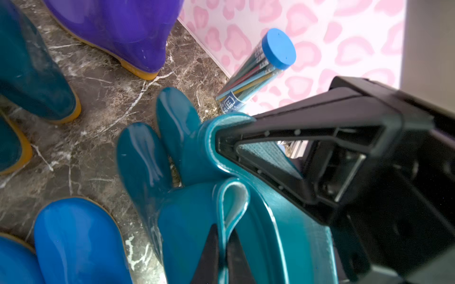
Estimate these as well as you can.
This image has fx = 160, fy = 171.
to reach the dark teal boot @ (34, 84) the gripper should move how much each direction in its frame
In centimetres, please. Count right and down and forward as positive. [-21.8, -6.1, 13.0]
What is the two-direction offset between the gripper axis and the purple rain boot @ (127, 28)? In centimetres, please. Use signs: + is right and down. [-15.3, -12.6]
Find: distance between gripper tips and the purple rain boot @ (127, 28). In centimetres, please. 31.4
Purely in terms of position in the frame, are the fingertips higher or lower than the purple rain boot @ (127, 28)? lower
